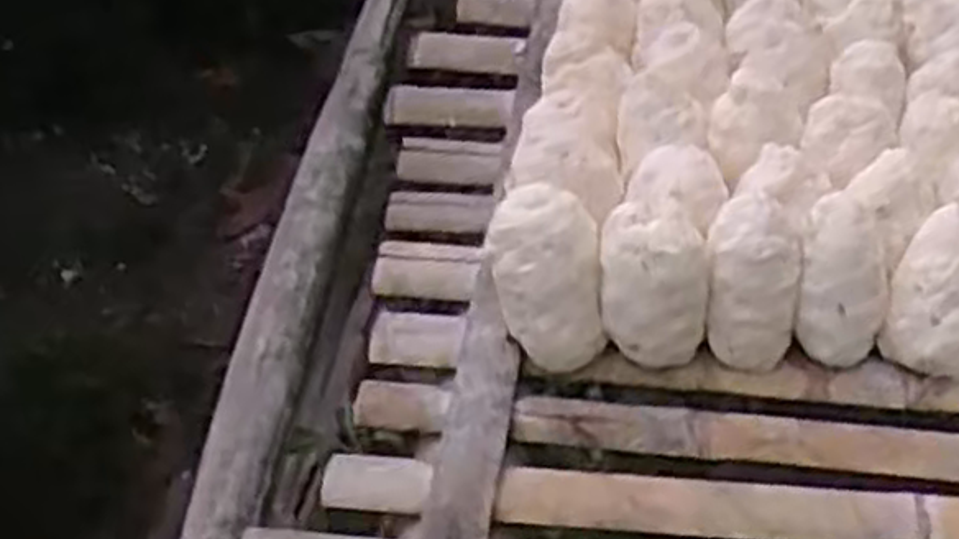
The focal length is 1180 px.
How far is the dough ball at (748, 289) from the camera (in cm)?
83.9
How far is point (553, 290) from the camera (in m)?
0.805
